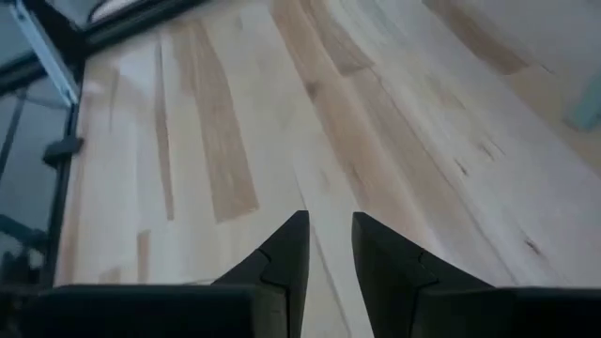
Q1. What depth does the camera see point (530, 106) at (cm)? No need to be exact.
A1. About 27 cm.

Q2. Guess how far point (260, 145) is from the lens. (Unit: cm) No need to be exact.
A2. That's 33 cm.

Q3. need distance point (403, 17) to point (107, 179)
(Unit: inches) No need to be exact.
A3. That's roughly 16 in.

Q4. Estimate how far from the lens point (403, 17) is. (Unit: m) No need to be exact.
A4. About 0.37 m from the camera.

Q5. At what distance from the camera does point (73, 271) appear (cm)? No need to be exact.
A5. 32 cm.

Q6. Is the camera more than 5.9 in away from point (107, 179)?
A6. Yep

